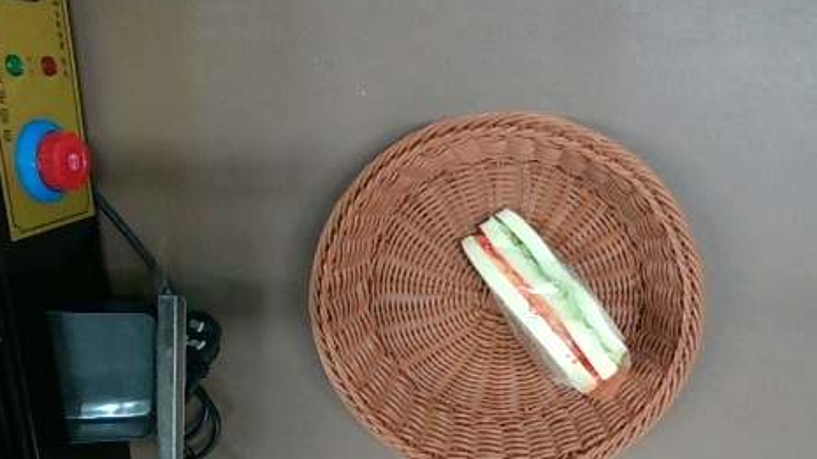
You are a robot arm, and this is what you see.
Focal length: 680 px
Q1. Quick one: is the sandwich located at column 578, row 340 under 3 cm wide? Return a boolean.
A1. False

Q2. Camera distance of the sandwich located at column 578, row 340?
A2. Approximately 44.6 cm

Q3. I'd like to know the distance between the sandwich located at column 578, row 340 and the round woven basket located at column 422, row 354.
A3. Approximately 16.4 cm

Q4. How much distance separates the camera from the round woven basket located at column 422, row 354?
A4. Approximately 56.4 cm

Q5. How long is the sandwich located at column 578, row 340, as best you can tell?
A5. Approximately 15.2 cm

